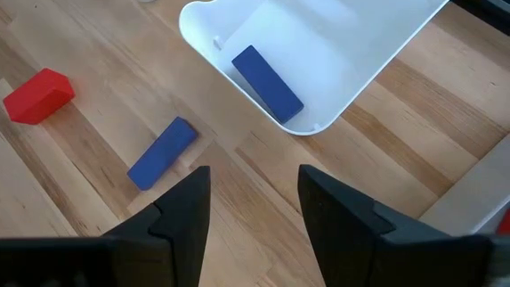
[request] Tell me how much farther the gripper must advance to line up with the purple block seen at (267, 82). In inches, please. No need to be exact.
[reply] 6 in
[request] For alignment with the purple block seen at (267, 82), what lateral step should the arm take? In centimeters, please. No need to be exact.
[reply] 2 cm to the right
